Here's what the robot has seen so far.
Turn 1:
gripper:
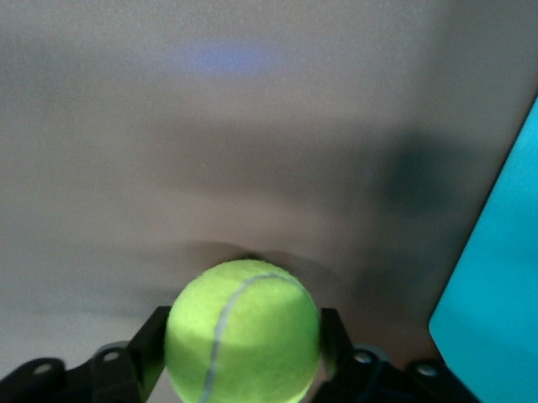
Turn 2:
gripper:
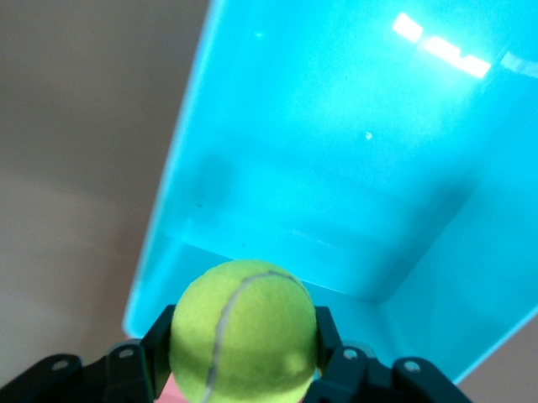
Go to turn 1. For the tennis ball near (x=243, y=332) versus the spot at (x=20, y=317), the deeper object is the spot at (x=20, y=317).
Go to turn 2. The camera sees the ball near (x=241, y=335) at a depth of 120 mm.
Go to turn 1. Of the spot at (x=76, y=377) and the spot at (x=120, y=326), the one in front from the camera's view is the spot at (x=76, y=377).
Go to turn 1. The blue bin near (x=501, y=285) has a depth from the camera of 132 mm.
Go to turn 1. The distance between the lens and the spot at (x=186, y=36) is 128 mm.
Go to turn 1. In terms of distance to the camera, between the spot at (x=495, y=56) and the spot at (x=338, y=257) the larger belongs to the spot at (x=338, y=257).
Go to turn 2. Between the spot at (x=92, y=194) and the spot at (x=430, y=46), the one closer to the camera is the spot at (x=430, y=46).
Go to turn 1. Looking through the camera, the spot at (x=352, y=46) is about 132 mm away.
